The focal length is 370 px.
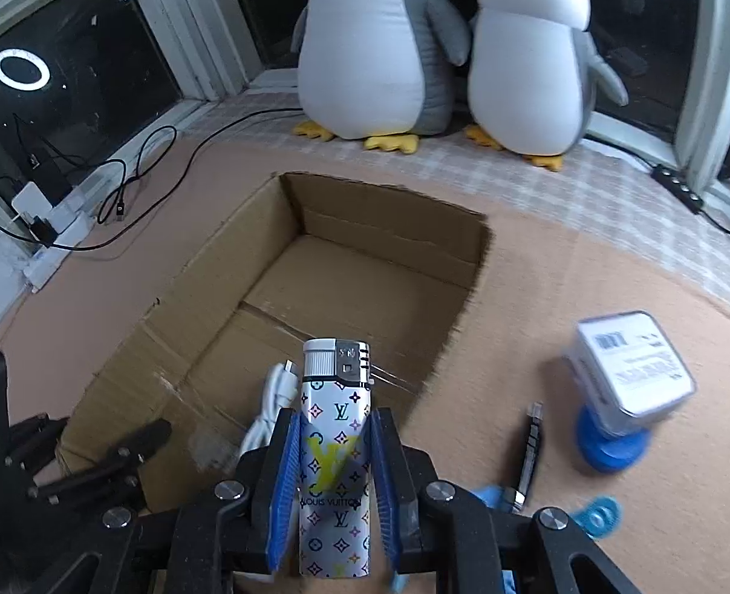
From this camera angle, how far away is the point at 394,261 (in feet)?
0.880

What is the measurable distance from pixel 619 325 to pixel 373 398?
6.19 inches

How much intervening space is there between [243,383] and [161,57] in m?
0.601

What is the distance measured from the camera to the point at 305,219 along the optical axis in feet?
0.967

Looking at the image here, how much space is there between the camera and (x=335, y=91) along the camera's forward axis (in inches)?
13.36

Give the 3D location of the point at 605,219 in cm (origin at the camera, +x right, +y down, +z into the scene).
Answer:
(21.2, -7.1, 27.6)

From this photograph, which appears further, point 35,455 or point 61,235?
point 61,235

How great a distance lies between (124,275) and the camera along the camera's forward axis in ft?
1.077

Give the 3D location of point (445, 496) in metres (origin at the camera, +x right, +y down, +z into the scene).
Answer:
(0.019, 0.044, 0.074)

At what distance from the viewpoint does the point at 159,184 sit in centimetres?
42.3

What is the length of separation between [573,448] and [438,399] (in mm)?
88

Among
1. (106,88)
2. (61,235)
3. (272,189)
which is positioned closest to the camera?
(272,189)

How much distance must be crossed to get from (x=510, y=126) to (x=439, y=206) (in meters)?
0.168

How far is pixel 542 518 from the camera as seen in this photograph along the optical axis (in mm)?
64

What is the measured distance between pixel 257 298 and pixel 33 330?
0.320 meters

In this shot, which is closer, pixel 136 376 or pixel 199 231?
pixel 136 376

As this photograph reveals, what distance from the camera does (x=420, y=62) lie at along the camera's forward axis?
0.308m

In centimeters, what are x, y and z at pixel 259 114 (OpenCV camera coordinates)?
(-15.0, -27.1, 48.8)

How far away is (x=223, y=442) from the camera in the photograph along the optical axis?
0.208 m

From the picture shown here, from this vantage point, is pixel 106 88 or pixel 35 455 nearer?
pixel 35 455

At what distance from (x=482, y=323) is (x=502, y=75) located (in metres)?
0.223

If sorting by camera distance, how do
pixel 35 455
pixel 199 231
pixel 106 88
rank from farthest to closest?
pixel 106 88 → pixel 199 231 → pixel 35 455

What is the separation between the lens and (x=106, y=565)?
43 mm
